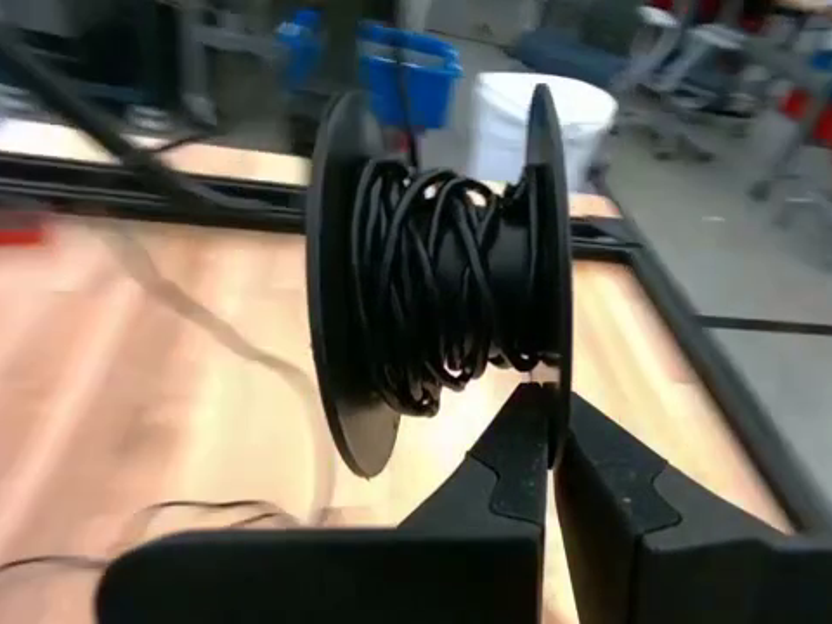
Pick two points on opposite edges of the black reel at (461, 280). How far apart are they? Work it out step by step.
Real span ≈ 4.5 cm
Edges: (309, 286), (569, 276)
Span in the image = √((569 − 309)² + (286 − 276)²) = 260 px
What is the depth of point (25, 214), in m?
0.49
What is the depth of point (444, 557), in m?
0.04
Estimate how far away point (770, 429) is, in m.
0.51
